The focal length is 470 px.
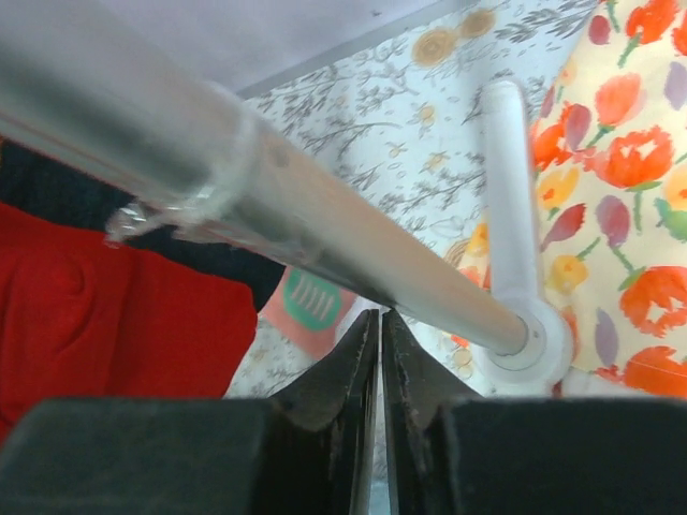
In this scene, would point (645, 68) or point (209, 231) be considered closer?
point (209, 231)

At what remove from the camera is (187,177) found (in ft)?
0.24

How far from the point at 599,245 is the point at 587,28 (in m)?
0.15

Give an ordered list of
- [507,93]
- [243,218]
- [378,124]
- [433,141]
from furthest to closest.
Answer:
[378,124] > [433,141] > [507,93] > [243,218]

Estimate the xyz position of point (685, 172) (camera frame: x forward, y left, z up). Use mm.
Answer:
(246, -193, 48)

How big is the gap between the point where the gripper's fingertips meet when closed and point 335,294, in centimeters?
22.2

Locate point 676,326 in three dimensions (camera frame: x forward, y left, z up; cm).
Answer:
(22.9, -17.6, -3.7)

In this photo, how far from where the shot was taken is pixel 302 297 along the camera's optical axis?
0.38m

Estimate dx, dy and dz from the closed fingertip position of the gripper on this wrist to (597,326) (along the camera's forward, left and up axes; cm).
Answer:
(10.1, -13.1, -1.9)

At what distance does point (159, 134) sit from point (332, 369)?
2.13 inches

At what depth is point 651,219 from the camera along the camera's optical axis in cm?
25.1

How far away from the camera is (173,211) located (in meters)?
0.08

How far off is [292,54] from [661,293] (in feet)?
1.27

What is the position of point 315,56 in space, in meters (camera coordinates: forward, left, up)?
(0.464, 0.027, 0.199)

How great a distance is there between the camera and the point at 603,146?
10.87 inches

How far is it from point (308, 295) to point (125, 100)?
0.32m

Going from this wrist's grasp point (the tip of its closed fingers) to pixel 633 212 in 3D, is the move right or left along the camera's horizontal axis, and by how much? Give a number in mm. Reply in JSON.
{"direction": "right", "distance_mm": 158}

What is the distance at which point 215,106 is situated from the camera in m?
0.07

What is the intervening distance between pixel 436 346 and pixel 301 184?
249mm

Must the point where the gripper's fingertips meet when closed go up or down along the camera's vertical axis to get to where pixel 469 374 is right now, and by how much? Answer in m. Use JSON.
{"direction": "down", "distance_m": 0.057}

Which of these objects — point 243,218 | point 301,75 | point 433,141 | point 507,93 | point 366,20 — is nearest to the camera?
point 243,218

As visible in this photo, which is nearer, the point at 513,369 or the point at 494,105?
the point at 513,369

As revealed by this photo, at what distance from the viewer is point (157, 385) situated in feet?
0.79

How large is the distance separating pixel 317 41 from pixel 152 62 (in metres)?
0.43

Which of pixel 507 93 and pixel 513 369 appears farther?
pixel 507 93

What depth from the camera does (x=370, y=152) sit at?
0.40 m

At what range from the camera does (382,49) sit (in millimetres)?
427
